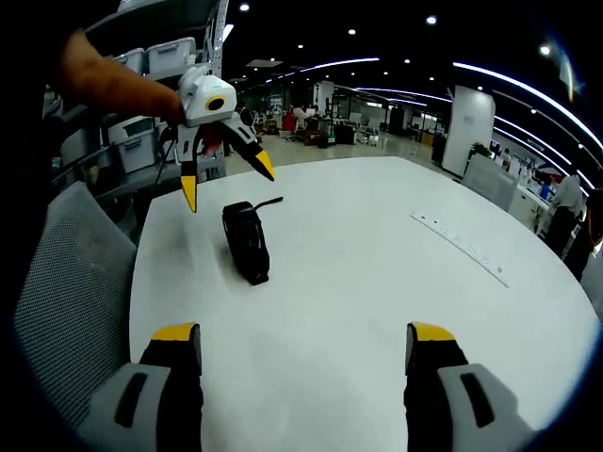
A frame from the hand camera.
| pixel 389,104 depth from viewpoint (meters) | 4.92 |
| farther object (pixel 145,253 | pixel 287,137) | pixel 287,137 |
| depth reading for pixel 278,281 (meters) | 0.26 |
| distance from camera to pixel 457,121 (meters) | 3.35 |
